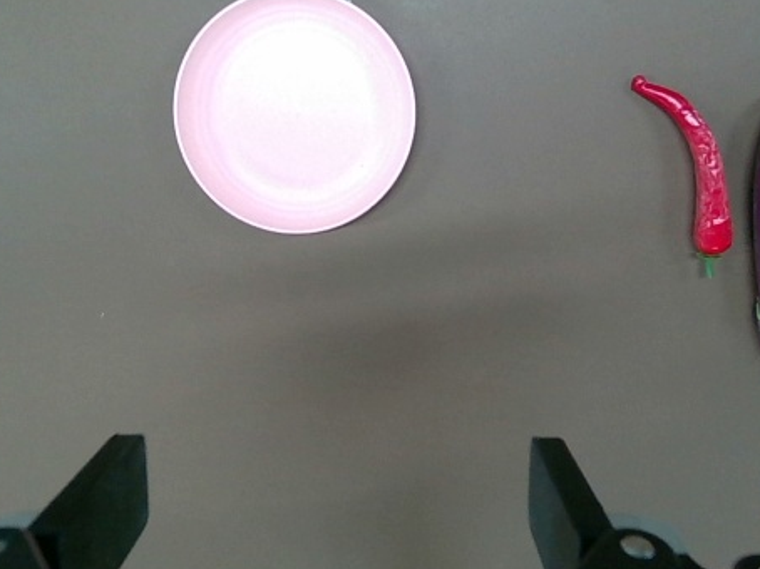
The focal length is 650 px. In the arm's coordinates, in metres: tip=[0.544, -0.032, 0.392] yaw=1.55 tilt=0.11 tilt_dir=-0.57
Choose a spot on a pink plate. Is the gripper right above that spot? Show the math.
Pink plate: at (297, 109)
Spot straight below the gripper: (396, 194)
Offset right in the image ~ -0.083 m
Offset up in the image ~ 0.073 m
Image right, in the arm's axes = (cos(yaw), sin(yaw)) = (cos(1.55), sin(1.55)) = (0.021, 1.000)
Image up, in the arm's axes = (-sin(yaw), cos(yaw)) = (-1.000, 0.021)
Move = offset right * image right + offset up * image up = -0.083 * (0.021, 1.000) + 0.073 * (-1.000, 0.021) = (-0.075, -0.081) m
New position = tip + move = (0.544, -0.032) + (-0.075, -0.081) = (0.469, -0.113) m
Distance to move = sqrt((-0.075)**2 + (-0.081)**2) = 0.110 m
Lined up (within 0.02 m)? 0.110 >= 0.02, so no
